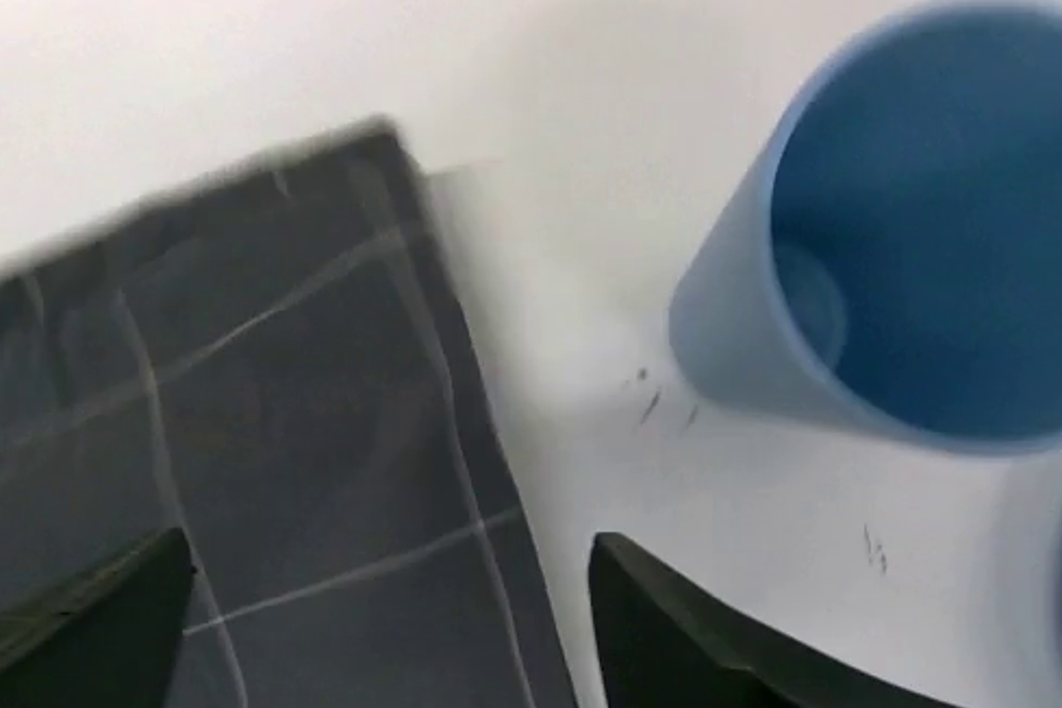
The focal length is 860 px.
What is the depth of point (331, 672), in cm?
28.9
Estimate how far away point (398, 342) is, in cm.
29.0
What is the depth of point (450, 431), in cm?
28.8
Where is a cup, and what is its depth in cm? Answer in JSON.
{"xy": [921, 233], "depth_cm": 22.6}
